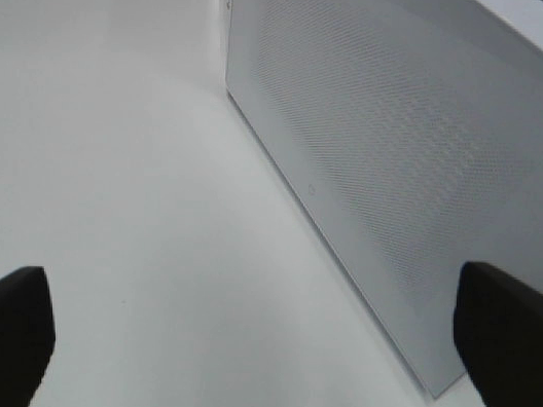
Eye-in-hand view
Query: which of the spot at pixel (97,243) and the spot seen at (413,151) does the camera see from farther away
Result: The spot at pixel (97,243)
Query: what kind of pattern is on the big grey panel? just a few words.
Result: lots of tiny dots
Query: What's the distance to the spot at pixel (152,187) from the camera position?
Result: Approximately 443 mm
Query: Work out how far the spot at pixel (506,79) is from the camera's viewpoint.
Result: Approximately 219 mm
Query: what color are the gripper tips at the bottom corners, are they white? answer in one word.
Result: black
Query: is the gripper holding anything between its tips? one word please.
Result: no
